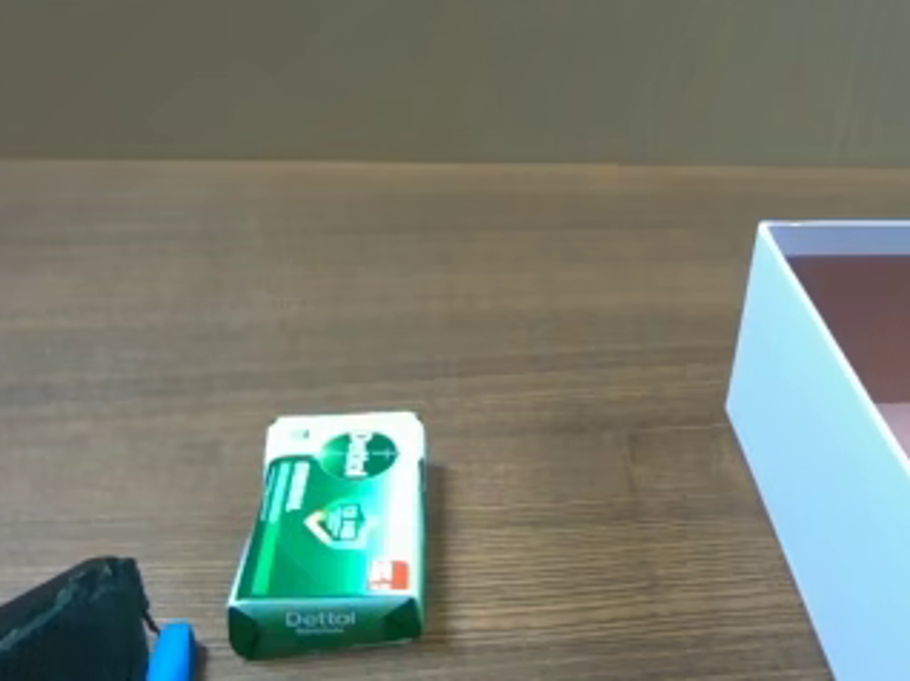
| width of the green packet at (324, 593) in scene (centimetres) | 5.3 |
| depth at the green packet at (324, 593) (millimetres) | 278 |
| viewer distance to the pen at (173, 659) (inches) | 10.7 |
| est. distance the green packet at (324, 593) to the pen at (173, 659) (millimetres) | 47 |
